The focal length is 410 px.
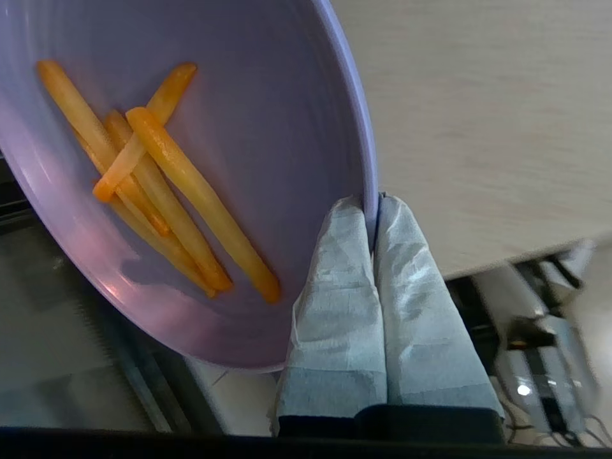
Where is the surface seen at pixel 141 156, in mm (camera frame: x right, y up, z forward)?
(-71, 32, 184)

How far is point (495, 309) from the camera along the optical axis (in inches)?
34.68

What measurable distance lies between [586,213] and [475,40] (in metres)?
0.112

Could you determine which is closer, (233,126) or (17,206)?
(233,126)

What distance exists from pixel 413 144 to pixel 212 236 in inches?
5.21

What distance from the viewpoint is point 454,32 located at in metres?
0.213

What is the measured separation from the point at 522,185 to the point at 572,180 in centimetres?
2.5

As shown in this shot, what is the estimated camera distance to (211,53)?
16.0 cm

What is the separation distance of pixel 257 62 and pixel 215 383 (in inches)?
14.44

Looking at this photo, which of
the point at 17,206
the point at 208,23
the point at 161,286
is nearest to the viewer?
the point at 208,23

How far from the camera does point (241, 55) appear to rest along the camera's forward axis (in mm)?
153

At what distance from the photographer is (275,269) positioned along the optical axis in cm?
18.6

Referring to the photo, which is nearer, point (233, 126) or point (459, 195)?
point (233, 126)

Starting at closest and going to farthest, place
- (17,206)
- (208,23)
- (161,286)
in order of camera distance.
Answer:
(208,23) < (161,286) < (17,206)

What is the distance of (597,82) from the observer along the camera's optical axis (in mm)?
192

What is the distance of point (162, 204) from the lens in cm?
18.8

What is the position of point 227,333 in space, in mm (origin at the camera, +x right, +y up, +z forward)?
(-36, -48, 192)

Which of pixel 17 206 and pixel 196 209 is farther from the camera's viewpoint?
pixel 17 206

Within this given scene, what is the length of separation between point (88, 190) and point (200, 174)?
7.8 cm

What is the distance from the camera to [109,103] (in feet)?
0.637

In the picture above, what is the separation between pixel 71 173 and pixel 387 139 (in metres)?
0.176

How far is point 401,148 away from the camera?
0.821 feet

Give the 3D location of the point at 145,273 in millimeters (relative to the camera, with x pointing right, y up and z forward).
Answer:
(-83, -23, 218)
